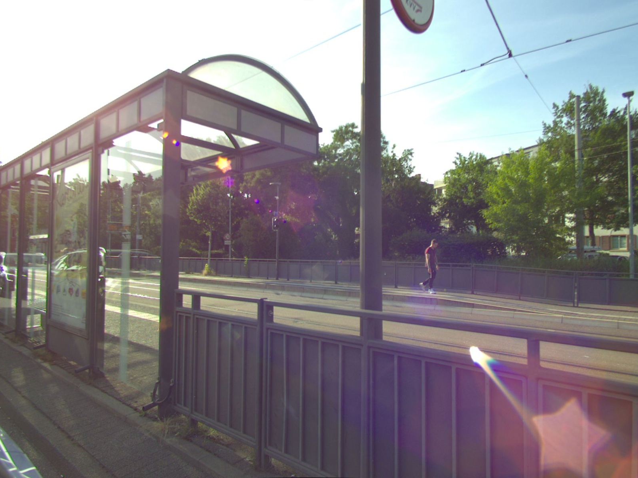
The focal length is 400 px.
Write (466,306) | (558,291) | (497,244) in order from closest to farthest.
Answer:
1. (466,306)
2. (558,291)
3. (497,244)

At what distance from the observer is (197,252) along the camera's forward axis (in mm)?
42774

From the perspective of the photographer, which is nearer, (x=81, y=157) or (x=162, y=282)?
(x=81, y=157)

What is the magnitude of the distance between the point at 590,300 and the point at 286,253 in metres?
26.0

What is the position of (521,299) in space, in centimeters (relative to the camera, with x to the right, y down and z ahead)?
(738, 214, 1470)

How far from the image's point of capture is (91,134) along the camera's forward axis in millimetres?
3970

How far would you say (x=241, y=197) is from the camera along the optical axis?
51664 millimetres

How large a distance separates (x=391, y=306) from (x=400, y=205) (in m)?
22.5

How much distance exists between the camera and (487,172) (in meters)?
30.3

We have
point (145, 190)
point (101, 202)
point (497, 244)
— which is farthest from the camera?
point (497, 244)

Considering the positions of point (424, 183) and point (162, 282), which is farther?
point (424, 183)

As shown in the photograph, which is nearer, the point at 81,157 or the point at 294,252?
the point at 81,157

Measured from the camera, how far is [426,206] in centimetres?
3092

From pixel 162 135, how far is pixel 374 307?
9601 mm

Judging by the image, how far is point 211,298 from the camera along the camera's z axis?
13.8m

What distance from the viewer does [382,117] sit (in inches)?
77.5

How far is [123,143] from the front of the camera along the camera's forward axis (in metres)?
3.50

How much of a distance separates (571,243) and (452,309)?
680 inches

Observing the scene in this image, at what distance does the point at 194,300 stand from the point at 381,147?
12.0 meters

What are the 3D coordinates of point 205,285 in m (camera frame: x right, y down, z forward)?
(-5.19, 2.05, 18.06)

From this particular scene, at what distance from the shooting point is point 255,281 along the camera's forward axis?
18.1m

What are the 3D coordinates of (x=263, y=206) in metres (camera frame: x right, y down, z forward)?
(-4.86, -2.75, 34.86)

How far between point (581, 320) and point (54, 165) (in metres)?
10.1
